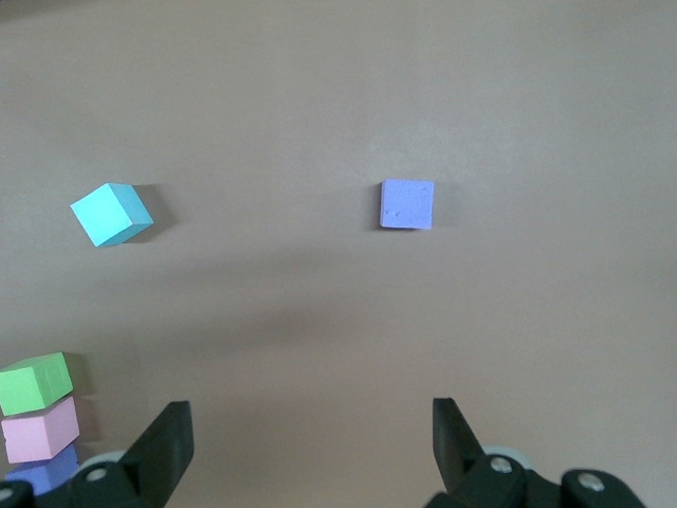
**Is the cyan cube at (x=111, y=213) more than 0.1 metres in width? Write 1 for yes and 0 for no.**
0

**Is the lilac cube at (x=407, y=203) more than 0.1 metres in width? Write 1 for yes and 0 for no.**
0

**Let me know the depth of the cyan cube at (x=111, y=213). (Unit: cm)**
I'd say 51.8 centimetres.

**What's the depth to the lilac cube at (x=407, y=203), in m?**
Looks like 0.509 metres.

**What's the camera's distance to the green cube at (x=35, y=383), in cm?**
The depth is 53.8 centimetres.

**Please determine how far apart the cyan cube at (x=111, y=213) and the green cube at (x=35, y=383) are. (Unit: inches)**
Best guess: 9.9 inches.

